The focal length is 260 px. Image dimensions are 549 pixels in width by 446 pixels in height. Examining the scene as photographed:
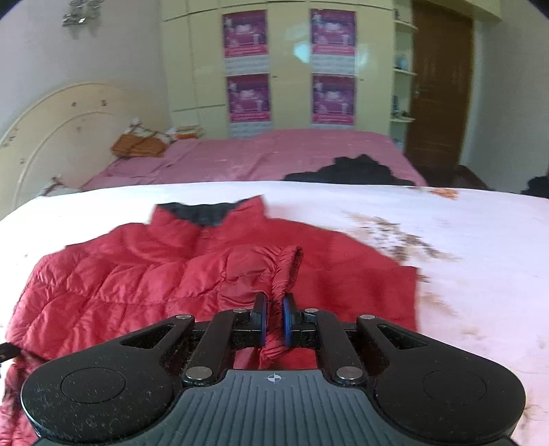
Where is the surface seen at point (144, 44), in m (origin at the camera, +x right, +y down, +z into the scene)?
(-1.105, -1.619, 1.493)

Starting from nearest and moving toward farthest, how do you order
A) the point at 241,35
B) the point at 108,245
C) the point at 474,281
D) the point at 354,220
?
1. the point at 474,281
2. the point at 108,245
3. the point at 354,220
4. the point at 241,35

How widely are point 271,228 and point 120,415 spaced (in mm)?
320

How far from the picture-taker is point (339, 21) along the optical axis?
1.530m

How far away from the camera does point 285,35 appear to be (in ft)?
5.492

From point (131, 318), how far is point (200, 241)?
17.0 centimetres

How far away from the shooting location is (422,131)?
2.446 m

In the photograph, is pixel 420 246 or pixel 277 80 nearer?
pixel 420 246

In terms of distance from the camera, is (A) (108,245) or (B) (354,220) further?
(B) (354,220)

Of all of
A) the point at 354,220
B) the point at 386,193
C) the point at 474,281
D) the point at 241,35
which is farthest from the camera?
the point at 241,35

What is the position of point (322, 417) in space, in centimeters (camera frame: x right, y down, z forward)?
(1.0, 3.9, 4.5)

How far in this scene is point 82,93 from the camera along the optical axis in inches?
40.11

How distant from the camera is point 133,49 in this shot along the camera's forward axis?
138.2 cm

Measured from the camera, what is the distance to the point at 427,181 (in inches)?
91.81

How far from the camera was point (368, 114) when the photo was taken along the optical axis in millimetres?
2039

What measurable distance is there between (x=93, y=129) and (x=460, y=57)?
361.6cm

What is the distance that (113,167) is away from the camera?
139.4 cm

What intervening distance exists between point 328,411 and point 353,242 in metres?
0.304

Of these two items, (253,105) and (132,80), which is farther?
(253,105)

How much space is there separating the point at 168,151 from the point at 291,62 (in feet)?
4.182

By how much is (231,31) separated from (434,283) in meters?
2.378

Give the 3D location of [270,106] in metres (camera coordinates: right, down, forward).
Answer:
(-0.048, -1.172, 2.095)

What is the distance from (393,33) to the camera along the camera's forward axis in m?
1.515
